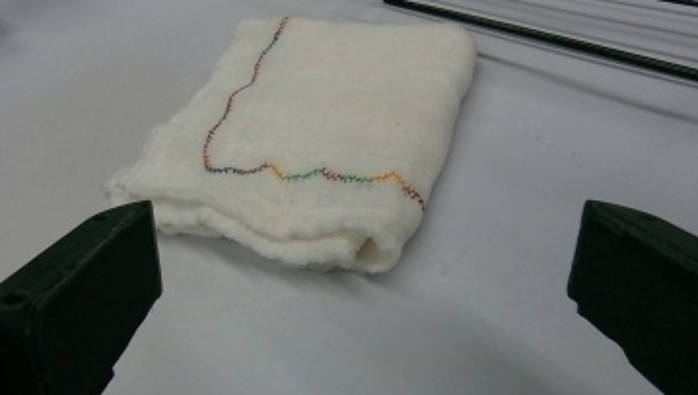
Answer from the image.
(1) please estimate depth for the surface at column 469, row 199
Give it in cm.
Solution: 16.7 centimetres
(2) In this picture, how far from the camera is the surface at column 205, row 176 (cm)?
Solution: 18.0 centimetres
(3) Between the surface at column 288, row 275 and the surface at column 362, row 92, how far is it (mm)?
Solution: 91 millimetres
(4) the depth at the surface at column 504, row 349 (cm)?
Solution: 13.1 centimetres
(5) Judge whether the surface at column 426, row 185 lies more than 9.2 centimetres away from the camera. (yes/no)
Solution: Yes
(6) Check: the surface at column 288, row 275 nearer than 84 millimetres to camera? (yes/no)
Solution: No
